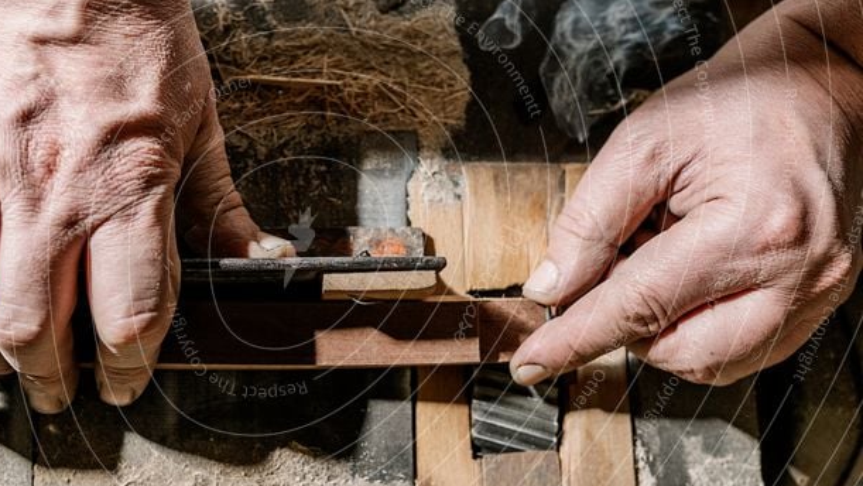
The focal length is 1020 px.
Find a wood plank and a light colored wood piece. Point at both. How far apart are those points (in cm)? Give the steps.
Wood plank: pixel (348, 332), depth ≈ 34.6 cm
Light colored wood piece: pixel (600, 468), depth ≈ 36.7 cm
Offset in the image plane ≈ 10.5 cm
Depth offset = 36.7 − 34.6 = 2.1 cm
Distance = √(offset in the image plane² + depth offset²) = √(10.5² + 2.1²) = 10.7 cm
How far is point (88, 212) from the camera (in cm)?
30.9
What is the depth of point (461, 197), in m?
0.375
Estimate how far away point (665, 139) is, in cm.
35.0
